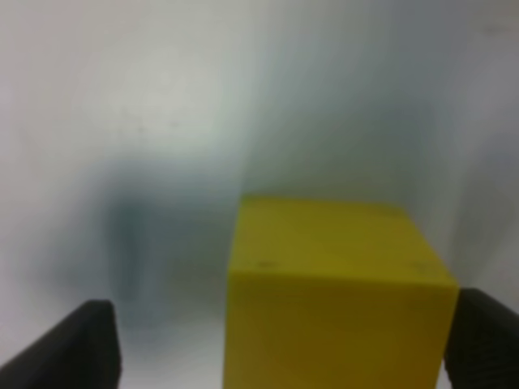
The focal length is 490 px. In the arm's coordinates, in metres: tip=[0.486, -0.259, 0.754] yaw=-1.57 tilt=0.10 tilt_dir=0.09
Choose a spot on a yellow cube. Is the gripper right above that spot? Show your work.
Yellow cube: pixel (336, 292)
Where the gripper would land: (276, 322)
Offset right in the picture ≈ 0.012 m
Offset up in the picture ≈ 0.017 m
Picture right, in the arm's axes = (cos(yaw), sin(yaw)) = (cos(-1.57), sin(-1.57)) = (0.001, -1.000)
Picture up, in the arm's axes = (-sin(yaw), cos(yaw)) = (1.000, 0.001)
Move = offset right * picture right + offset up * picture up = 0.012 * (0.001, -1.000) + 0.017 * (1.000, 0.001) = (0.017, -0.012) m
Target = tip + move = (0.486, -0.259) + (0.017, -0.012) = (0.503, -0.271) m
Distance to move = sqrt(0.017^2 + (-0.012)^2) = 0.021 m
Lined up (within 0.02 m)? 0.021 >= 0.02, so no
